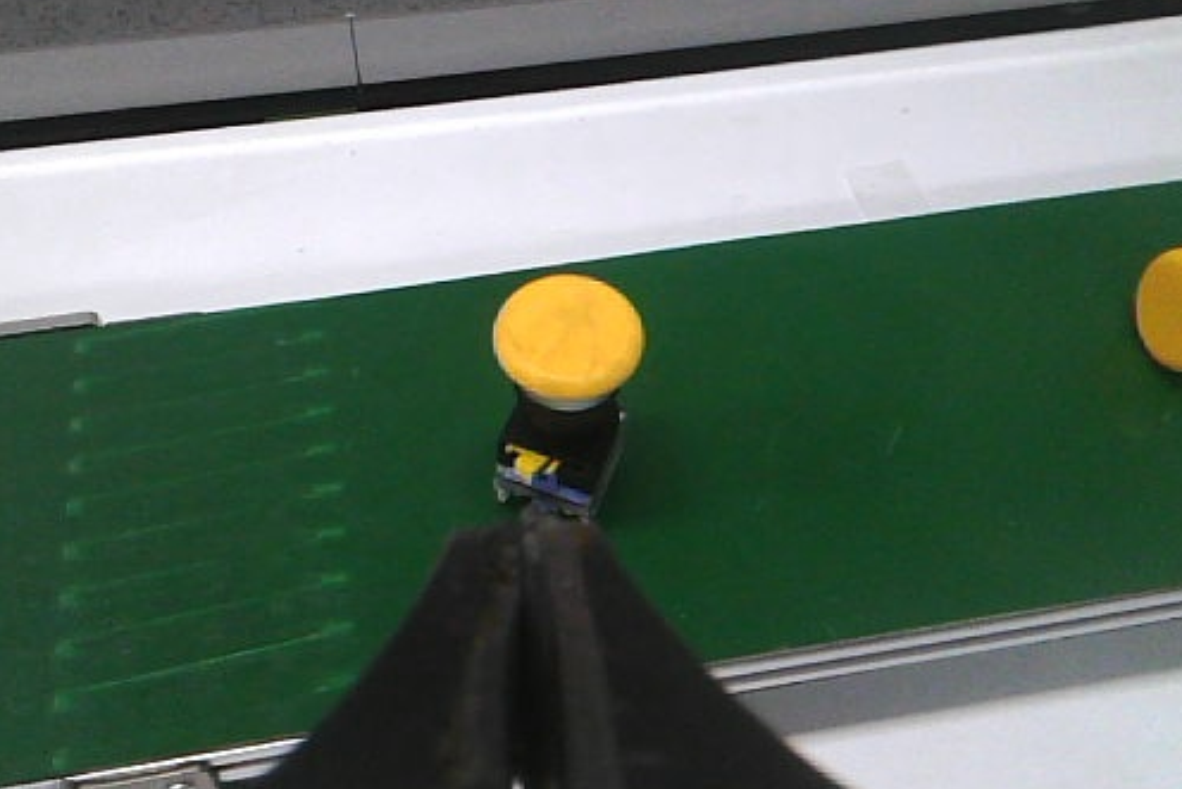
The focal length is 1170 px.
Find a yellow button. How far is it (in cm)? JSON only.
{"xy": [568, 334], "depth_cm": 29.9}
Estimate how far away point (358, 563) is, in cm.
34.4
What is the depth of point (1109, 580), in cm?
33.8
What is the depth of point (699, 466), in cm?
36.3
